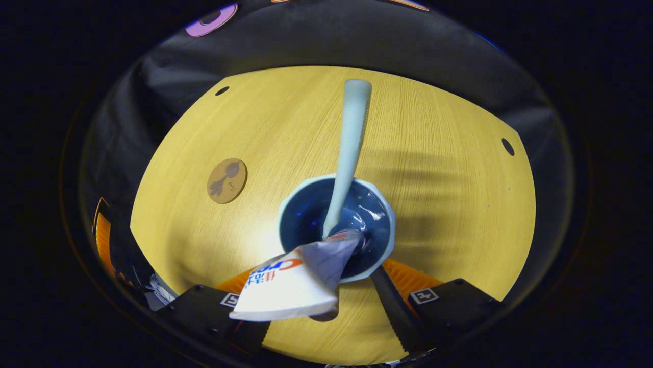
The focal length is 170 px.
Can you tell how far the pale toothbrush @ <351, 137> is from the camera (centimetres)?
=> The camera is 8.1cm from the pale toothbrush @ <351, 137>.
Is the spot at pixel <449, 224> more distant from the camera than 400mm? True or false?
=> False
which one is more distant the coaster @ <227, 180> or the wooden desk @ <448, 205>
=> The coaster is further.
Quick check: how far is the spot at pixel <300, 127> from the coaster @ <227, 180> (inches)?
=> About 6.3in apart.
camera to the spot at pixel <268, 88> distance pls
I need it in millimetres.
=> Approximately 332mm.
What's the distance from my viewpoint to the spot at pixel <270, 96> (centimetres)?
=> 31.3cm or so.
